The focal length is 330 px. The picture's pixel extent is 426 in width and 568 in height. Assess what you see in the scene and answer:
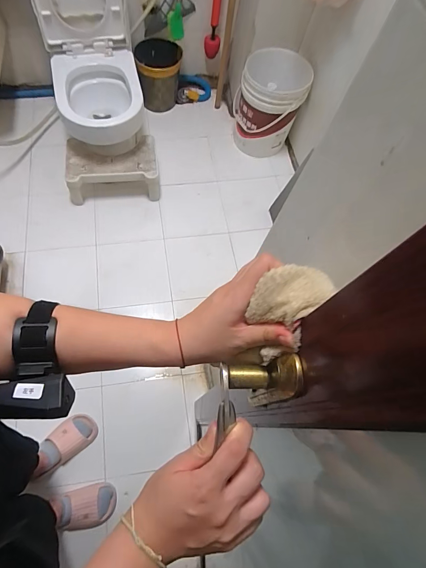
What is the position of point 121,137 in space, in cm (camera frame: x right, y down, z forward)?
(-37.3, -59.5, 130.2)

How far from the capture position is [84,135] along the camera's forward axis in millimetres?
1275

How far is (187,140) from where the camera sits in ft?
5.97

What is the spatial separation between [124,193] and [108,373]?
2.781ft

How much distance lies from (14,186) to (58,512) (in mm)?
1409

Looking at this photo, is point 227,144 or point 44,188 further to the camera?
point 227,144

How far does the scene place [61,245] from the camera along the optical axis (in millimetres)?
1446

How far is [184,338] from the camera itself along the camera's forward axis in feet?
1.00

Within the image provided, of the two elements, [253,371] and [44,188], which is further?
[44,188]

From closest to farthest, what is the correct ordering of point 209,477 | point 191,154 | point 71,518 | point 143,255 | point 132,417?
point 209,477 → point 71,518 → point 132,417 → point 143,255 → point 191,154

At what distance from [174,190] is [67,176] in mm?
511

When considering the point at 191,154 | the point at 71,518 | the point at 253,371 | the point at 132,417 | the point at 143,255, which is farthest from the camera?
the point at 191,154

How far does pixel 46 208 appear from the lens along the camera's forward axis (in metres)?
1.54

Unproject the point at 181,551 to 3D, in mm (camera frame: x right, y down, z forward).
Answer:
(-28, 225, 280)

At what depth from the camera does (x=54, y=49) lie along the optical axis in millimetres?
1322

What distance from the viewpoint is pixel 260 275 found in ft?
0.96

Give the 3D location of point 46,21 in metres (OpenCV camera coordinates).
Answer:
(-0.661, -1.040, 1.243)

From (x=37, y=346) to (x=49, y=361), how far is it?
19 millimetres

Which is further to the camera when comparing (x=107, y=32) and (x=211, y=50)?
(x=211, y=50)

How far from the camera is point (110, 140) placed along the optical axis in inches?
51.10

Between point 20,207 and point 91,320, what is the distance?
1.53 m

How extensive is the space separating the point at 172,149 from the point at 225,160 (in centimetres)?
29.4

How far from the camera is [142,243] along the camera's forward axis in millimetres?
1498
